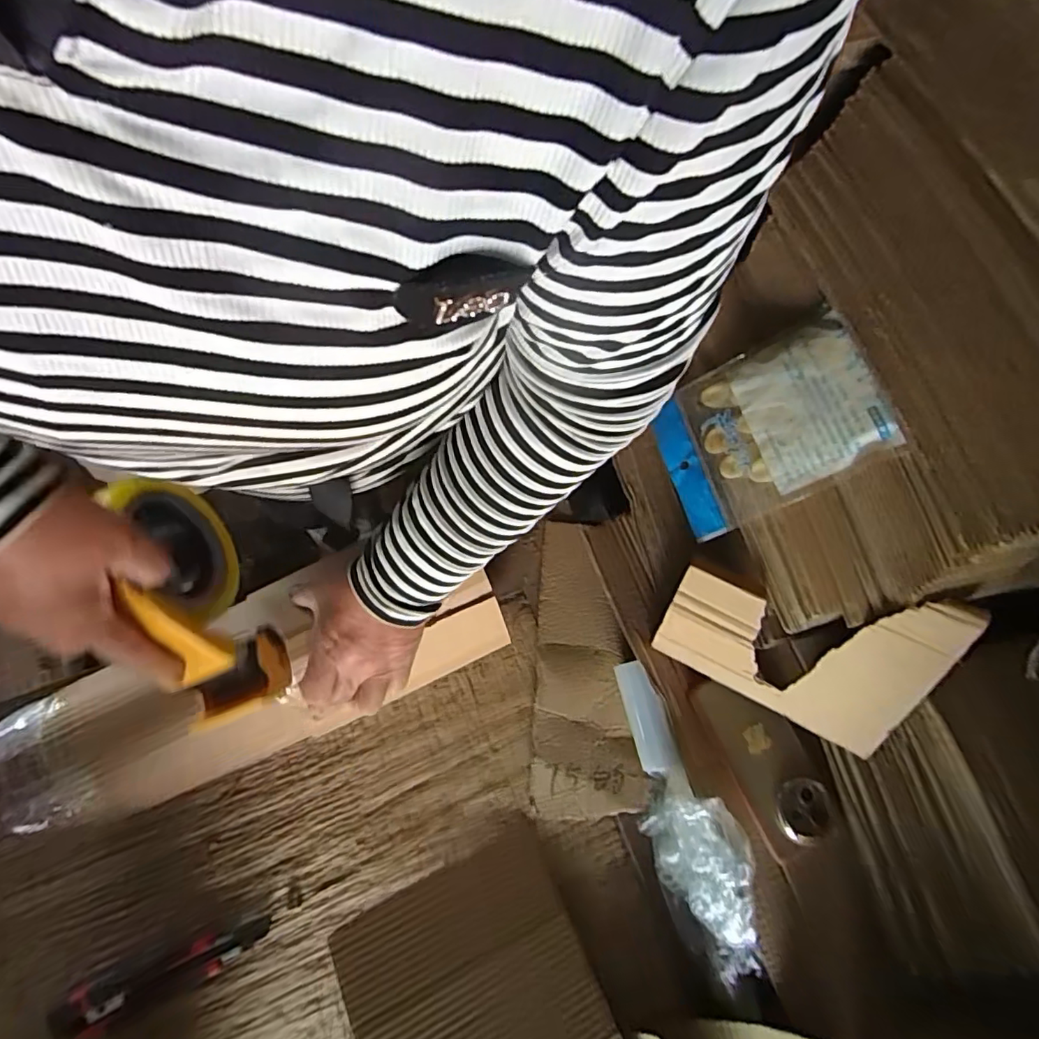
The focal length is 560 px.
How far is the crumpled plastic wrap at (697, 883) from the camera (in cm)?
50.4
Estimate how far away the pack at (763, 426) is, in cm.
47.5
